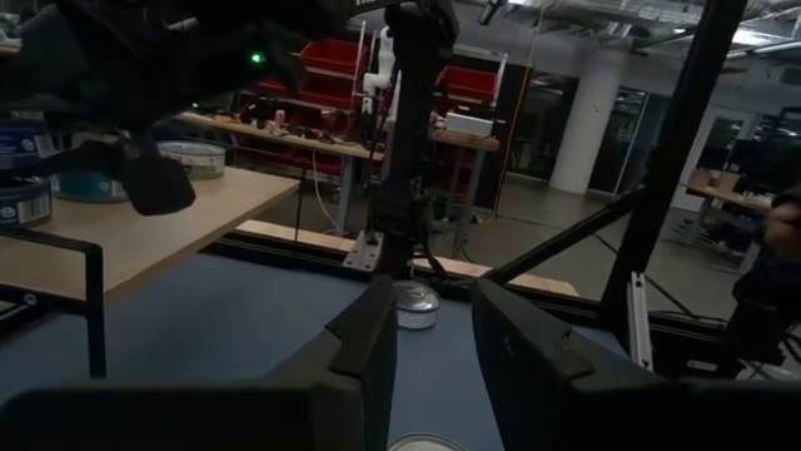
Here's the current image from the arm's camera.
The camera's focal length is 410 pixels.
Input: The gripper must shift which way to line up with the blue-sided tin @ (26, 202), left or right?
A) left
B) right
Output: A) left
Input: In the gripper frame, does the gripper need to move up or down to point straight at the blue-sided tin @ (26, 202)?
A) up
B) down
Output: B) down
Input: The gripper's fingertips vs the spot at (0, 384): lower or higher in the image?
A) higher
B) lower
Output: A) higher
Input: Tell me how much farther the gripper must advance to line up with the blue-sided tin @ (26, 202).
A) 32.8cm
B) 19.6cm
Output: B) 19.6cm
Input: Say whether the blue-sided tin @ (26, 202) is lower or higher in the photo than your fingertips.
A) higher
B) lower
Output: A) higher
